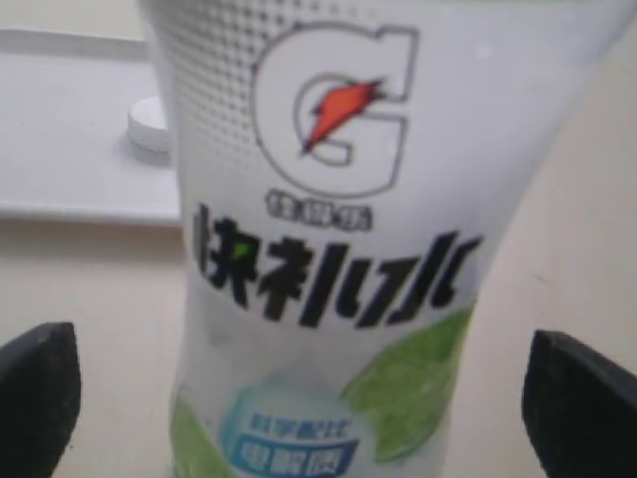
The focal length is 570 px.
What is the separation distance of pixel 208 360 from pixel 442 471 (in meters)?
0.10

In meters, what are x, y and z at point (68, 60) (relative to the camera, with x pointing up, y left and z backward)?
(0.112, 0.157, -0.351)

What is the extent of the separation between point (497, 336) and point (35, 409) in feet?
0.56

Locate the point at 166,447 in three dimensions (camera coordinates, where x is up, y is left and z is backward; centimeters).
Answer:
(-6.0, 4.4, -16.8)

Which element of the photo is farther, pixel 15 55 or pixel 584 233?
pixel 15 55

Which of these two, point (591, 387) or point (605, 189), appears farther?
point (605, 189)

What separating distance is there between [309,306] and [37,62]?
1.085 ft

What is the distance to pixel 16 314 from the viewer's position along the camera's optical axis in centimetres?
19.8

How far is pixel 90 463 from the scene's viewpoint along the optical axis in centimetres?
16.1

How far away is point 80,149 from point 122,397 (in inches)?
5.79

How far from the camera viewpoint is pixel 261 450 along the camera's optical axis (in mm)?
109

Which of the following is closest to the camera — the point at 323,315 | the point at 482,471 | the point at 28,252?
the point at 323,315

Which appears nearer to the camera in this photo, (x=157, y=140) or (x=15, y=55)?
(x=157, y=140)

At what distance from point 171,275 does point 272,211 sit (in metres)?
0.16

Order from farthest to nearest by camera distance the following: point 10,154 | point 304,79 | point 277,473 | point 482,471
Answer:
point 10,154
point 482,471
point 277,473
point 304,79

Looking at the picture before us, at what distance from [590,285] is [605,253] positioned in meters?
0.03

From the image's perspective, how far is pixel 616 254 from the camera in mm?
265

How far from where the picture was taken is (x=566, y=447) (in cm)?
9.3

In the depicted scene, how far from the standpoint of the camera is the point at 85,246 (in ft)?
0.75

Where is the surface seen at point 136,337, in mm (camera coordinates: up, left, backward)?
(-34, 63, -196)

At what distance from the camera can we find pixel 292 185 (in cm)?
7.2

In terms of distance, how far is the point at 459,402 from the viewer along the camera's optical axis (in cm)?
19.2

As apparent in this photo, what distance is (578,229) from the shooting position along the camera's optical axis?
277 millimetres
